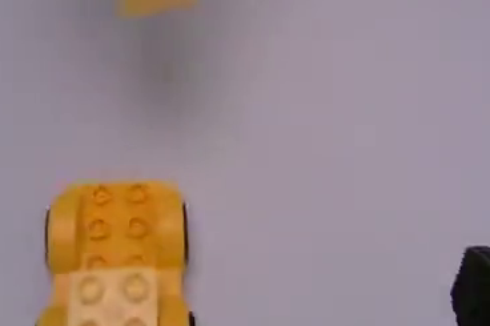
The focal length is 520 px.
(1) Which way, up or down in the wrist camera picture, should the jaws move so they point straight at the pale yellow block at (112,325)?
Solution: It's down.
(2) Going 3 inches along the direction the fingers point: short of the pale yellow block at (112,325) still? (yes/no)
Solution: no
(3) On which side, left or right, of the fingers is the pale yellow block at (112,325)?
Solution: Left, as far as I can tell.
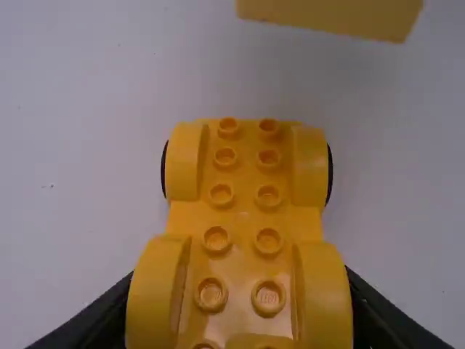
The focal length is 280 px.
(4) Which way, up or down in the wrist camera picture, should the jaws move so they point straight at the paler yellow block at (241,274)?
Solution: It's up.
